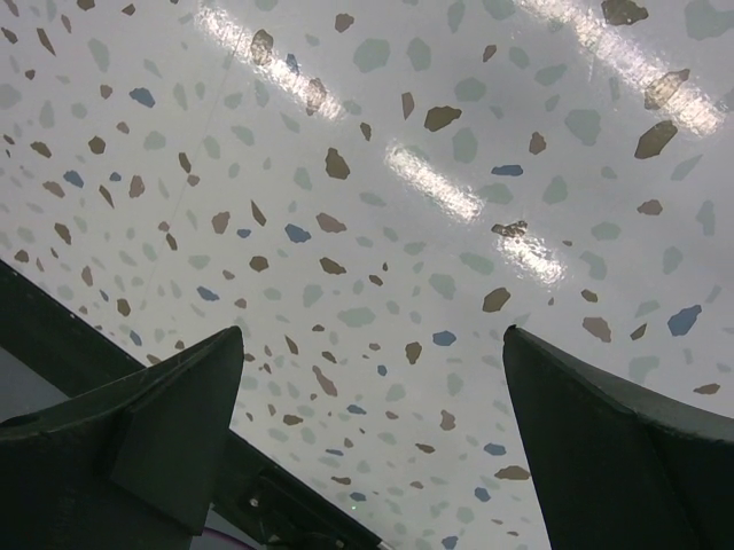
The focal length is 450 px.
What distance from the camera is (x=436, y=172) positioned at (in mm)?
258

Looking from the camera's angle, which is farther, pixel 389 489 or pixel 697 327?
pixel 389 489

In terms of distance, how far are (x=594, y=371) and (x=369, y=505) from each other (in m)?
0.361

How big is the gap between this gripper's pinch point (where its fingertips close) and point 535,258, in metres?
0.150

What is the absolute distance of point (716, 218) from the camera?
224mm

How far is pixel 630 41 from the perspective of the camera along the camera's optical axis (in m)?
0.203

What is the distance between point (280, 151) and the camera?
281 millimetres

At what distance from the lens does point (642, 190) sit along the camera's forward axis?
22.9cm

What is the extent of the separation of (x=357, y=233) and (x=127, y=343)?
26.4 centimetres

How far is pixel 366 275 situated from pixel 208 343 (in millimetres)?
185

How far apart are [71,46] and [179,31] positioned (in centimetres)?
8.8

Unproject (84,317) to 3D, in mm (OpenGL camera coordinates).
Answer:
(-271, -33, -415)

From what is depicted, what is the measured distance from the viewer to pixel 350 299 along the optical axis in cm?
31.4

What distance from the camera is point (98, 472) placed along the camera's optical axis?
0.235ft

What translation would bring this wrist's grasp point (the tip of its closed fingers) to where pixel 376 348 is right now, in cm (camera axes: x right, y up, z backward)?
(0.2, -3.0, -17.7)

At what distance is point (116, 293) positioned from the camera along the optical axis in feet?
1.270

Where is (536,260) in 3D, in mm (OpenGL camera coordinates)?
(93, 12, -262)

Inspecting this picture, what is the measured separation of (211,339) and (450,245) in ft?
0.582

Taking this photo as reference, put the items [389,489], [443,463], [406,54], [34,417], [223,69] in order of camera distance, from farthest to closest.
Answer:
1. [389,489]
2. [443,463]
3. [223,69]
4. [406,54]
5. [34,417]

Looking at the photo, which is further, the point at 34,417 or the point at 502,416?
the point at 502,416

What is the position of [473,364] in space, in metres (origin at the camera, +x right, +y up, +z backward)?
(0.066, -0.056, -0.307)

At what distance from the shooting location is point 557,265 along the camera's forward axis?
25.9cm

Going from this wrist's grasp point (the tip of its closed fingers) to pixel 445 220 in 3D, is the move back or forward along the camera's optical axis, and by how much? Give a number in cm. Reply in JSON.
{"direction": "forward", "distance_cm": 11.9}

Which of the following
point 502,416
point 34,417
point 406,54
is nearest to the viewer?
point 34,417

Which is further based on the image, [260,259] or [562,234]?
[260,259]

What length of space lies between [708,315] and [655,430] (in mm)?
226

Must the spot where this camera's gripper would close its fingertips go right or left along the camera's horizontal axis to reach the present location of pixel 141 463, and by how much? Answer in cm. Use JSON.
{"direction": "left", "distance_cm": 4.3}
